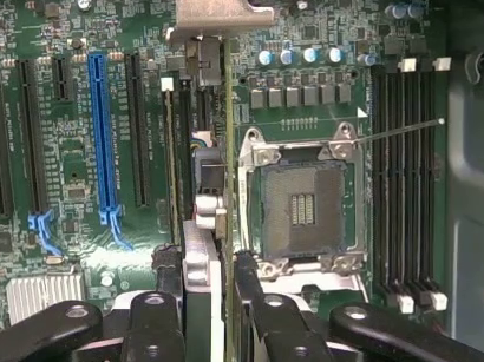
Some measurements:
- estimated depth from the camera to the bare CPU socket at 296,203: 28.1 centimeters
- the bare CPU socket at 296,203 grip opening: 4.8 centimeters
